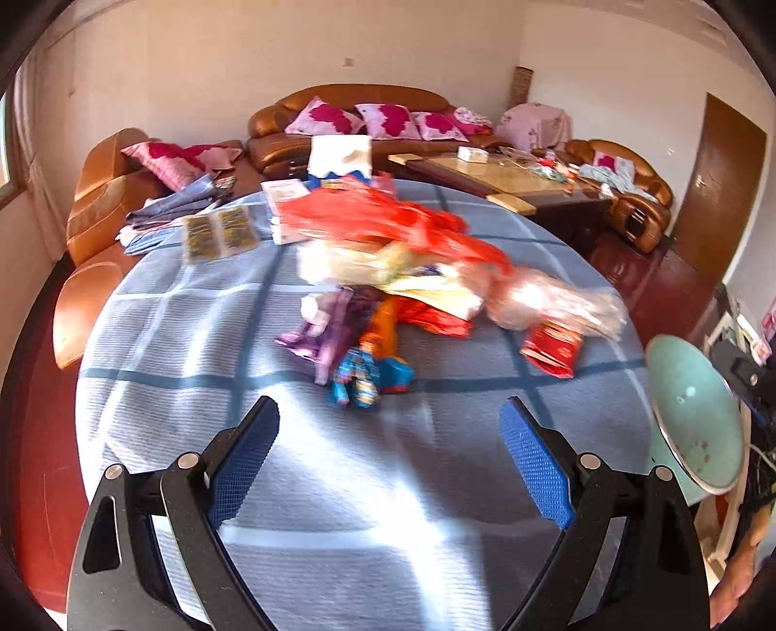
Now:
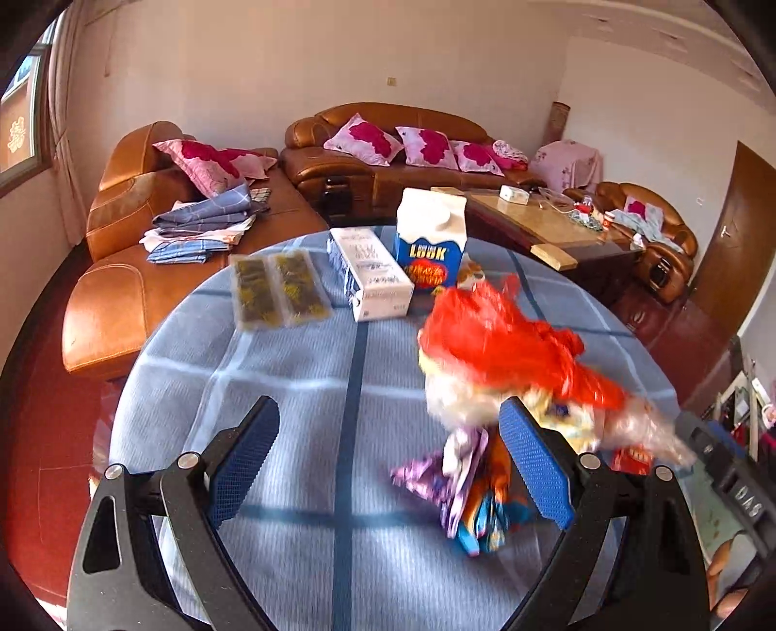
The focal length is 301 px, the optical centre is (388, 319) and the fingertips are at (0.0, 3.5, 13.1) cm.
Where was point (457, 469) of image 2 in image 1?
[317, 316]
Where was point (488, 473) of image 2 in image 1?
[361, 331]
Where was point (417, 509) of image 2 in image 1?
[300, 369]
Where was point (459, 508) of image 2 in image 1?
[327, 359]
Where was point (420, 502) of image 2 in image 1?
[302, 362]
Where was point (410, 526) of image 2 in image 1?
[291, 382]
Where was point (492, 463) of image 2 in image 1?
[366, 324]
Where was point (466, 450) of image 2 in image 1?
[328, 301]
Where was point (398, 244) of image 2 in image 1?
[312, 181]
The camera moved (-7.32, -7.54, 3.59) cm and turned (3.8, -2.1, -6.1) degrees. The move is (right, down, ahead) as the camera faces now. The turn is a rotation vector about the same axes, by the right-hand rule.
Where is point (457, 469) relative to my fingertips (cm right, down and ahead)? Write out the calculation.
Match in image 1: (317, 316)
Lens distortion: too large to triangulate
Estimated depth ≈ 14.2 cm
Right of the camera ≈ 3.6 cm
Down from the camera ≈ 8.0 cm
From the fingertips = (right, down, depth) - fingertips = (3.6, 8.0, 14.2) - (0.0, 3.5, 13.1) = (3.6, 4.5, 1.1) cm
Between the fingers? no
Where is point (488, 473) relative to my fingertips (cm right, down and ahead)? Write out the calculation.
Match in image 1: (361, 331)
Lens distortion: too large to triangulate
Estimated depth ≈ 16.0 cm
Right of the camera ≈ 6.2 cm
Down from the camera ≈ 9.5 cm
From the fingertips = (right, down, depth) - fingertips = (6.2, 9.5, 16.0) - (0.0, 3.5, 13.1) = (6.2, 6.0, 2.9) cm
Between the fingers? no
